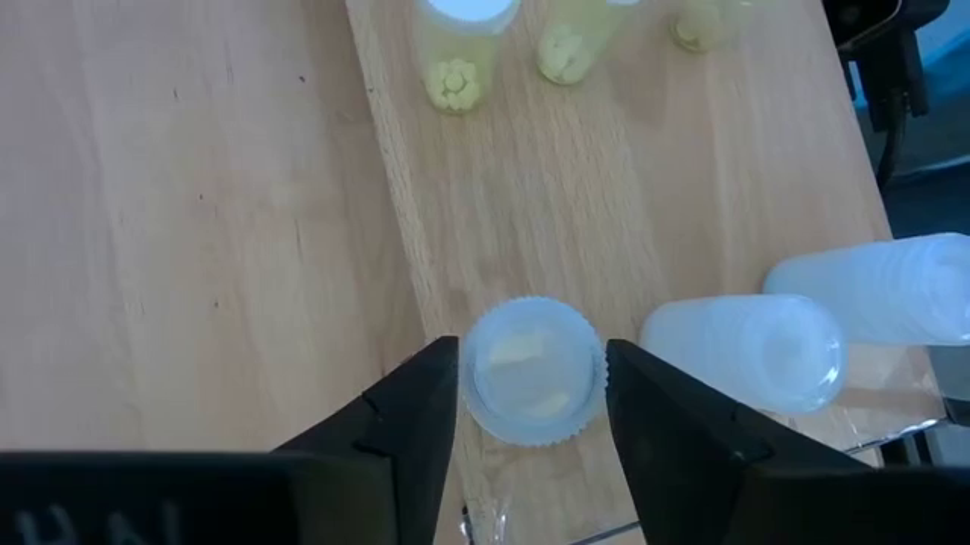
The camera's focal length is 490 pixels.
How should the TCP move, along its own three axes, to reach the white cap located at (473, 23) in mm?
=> left: 14; up: 74; forward: 42
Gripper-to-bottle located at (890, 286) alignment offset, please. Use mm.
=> right: 107; up: 4
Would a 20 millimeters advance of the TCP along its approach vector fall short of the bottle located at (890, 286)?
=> Yep.
